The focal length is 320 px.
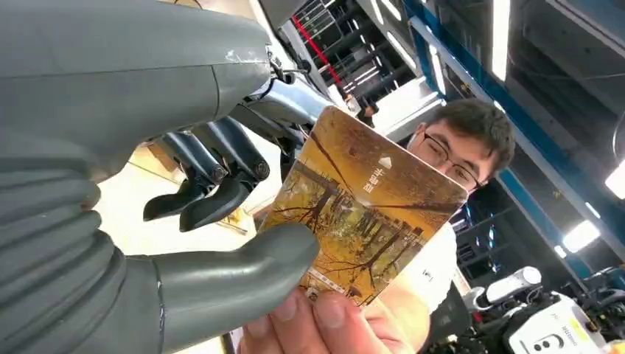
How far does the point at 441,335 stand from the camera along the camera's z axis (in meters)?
0.939

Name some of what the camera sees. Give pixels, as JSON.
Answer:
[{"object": "card", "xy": [363, 203]}]
